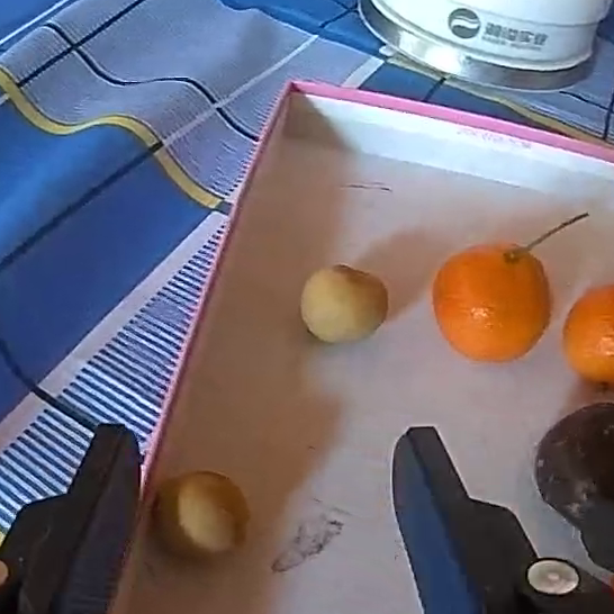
Which direction, right or left, gets the small yellowish fruit at (340, 301) over to the dark brown fruit at (603, 449)?
Right
Regarding the picture, is the small yellowish fruit at (340, 301) down or up from the dark brown fruit at (603, 449)?
Up
Is the width of the small yellowish fruit at (340, 301) too great for fingers that open to 70 mm?
No
